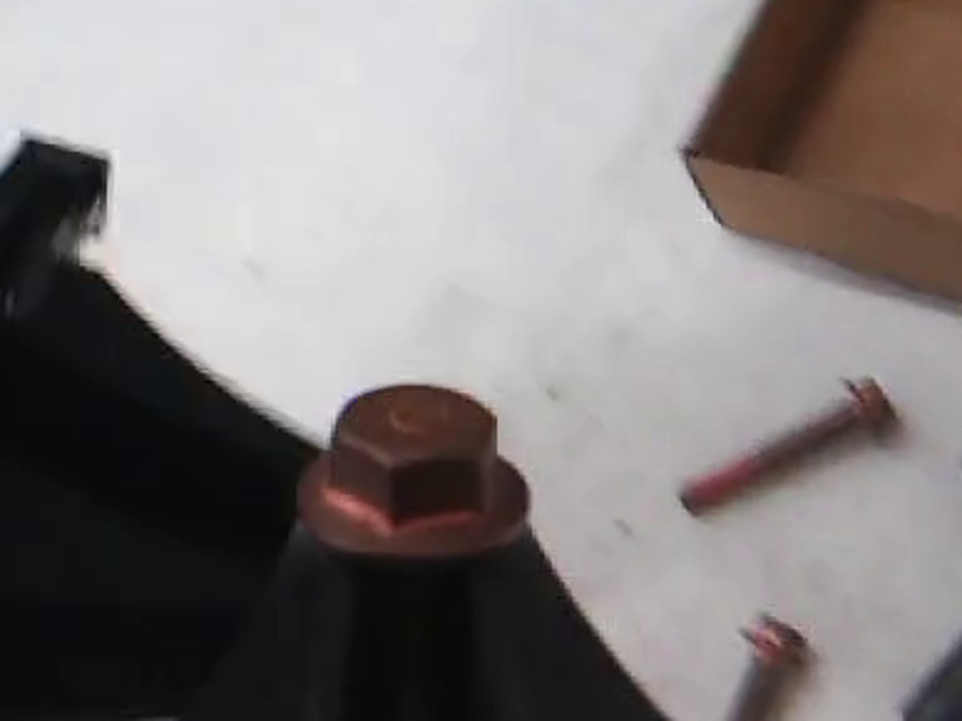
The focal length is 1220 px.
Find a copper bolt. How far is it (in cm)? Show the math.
Pixel: (863, 413)
Opposite edges: (681, 489), (885, 397)
Size in pixels = √((885 - 681)² + (489 - 397)²) = 224 px
Physical size ≈ 7.5 cm
Depth = focal length × physical size / size in pixels = 1220 × 7.5 / 224 = 40.8 cm
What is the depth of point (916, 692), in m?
0.363
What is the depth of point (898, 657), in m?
0.372
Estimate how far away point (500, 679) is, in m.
0.086
